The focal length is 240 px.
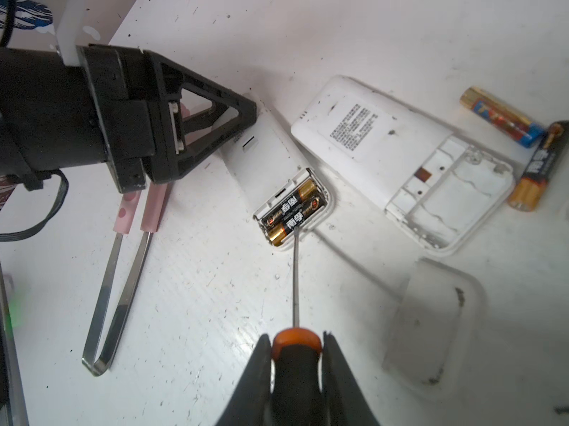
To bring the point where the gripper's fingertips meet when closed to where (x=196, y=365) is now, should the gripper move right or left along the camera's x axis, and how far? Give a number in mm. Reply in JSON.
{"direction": "left", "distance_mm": 65}

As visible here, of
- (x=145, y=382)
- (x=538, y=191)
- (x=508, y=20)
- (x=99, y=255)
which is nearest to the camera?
(x=538, y=191)

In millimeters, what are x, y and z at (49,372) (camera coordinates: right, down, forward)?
(-231, 148, 252)

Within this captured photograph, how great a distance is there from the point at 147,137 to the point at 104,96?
0.024 metres

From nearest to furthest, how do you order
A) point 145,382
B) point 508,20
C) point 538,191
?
point 538,191 < point 508,20 < point 145,382

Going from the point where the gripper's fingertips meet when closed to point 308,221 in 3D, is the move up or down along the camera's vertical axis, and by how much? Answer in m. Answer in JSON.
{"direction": "up", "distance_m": 0.044}

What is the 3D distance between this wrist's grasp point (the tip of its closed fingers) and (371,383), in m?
0.058

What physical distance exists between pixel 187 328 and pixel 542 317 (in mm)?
207

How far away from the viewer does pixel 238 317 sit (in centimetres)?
16.7

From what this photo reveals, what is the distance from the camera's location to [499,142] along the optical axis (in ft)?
0.398

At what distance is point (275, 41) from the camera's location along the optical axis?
9.25 inches

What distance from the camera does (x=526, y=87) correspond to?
0.402 feet

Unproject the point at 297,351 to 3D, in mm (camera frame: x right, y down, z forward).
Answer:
(5, 46, 85)

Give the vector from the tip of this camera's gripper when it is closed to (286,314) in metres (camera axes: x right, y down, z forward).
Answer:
(-0.003, 0.011, 0.057)

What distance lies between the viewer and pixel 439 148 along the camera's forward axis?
0.119 m

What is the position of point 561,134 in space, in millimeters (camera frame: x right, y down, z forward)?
(128, -34, 103)

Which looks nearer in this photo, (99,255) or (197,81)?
(197,81)

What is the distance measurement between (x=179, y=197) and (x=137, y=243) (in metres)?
0.059

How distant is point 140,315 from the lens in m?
0.214

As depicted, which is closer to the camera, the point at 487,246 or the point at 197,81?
the point at 487,246

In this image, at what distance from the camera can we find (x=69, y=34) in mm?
118

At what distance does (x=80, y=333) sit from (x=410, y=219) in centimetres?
31.2

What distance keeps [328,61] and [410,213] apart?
143 millimetres

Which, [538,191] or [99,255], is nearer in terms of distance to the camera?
[538,191]

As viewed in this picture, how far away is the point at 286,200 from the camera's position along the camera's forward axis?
159 millimetres

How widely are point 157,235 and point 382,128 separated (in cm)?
21.2

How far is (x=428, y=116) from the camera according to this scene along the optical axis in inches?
5.65
